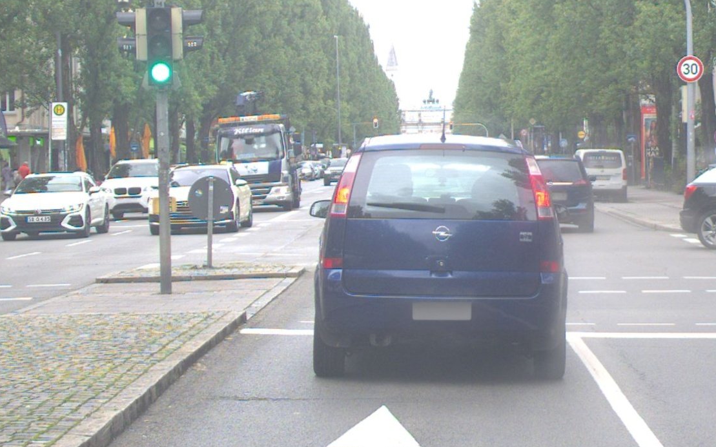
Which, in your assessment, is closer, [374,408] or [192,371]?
[374,408]

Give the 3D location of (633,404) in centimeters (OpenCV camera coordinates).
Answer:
(166, 109, 1330)

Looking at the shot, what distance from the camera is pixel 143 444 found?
37.4ft

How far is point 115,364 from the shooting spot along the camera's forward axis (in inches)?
570

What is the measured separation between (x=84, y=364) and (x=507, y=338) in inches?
112

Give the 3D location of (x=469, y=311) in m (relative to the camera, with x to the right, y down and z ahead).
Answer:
(0.70, 0.55, 13.77)

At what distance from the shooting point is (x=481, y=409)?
520 inches

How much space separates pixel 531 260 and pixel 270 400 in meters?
1.85

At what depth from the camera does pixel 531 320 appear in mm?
13777

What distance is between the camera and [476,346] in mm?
14097

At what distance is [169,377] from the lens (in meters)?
13.8

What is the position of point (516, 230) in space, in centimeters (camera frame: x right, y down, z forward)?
(99, 4, 1378)

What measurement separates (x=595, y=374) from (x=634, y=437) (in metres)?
3.07

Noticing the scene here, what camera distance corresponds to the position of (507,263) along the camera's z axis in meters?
13.8

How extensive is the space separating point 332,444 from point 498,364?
2.53 m

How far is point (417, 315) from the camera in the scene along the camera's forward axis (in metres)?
13.6

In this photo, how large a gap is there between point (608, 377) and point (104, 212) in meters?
33.6

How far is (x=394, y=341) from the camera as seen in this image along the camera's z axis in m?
13.9

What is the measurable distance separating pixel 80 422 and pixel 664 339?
25.6ft
